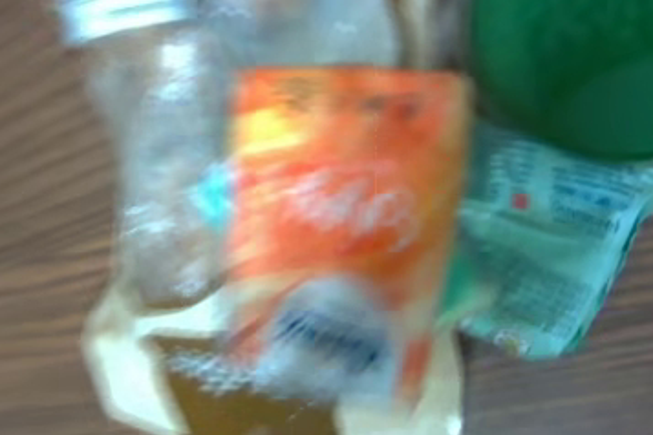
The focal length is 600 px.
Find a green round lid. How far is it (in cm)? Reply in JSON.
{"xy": [635, 53], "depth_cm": 11.6}
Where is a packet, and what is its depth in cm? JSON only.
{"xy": [555, 209], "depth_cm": 17.5}
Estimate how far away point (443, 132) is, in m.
0.12
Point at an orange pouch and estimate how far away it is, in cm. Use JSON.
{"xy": [352, 132], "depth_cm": 13.0}
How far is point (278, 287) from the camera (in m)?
0.14
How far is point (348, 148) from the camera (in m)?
0.13
